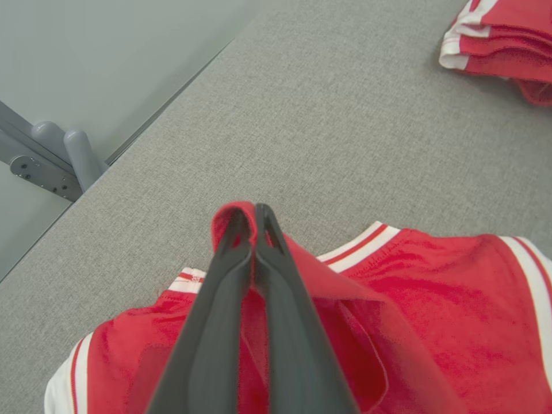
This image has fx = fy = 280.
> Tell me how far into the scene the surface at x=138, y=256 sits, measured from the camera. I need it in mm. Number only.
206
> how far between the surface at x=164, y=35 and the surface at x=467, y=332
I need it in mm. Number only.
615
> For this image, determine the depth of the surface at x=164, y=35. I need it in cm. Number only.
50.4
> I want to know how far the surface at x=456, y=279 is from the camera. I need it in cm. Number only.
18.4
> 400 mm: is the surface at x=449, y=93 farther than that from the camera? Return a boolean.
False
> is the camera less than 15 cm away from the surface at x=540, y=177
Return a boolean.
False
